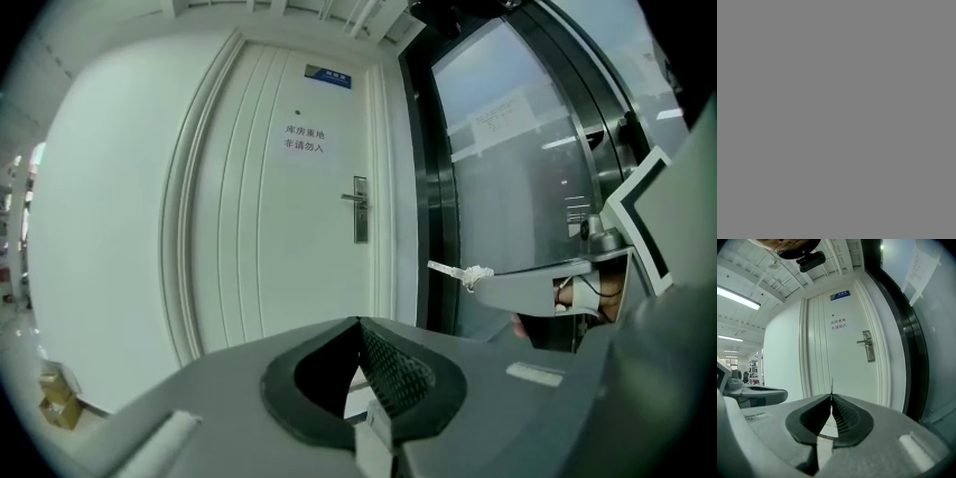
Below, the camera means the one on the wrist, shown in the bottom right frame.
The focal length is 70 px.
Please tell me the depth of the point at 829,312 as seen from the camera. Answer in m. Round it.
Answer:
It's 0.83 meters away.
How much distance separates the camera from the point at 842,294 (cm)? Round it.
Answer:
It's 79 centimeters away.
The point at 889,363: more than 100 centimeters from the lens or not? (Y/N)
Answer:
N
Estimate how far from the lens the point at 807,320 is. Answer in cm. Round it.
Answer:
Approximately 91 centimeters.
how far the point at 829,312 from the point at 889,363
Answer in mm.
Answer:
Somewhere around 908 millimeters.
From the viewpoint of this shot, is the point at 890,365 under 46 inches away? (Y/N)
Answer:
Y
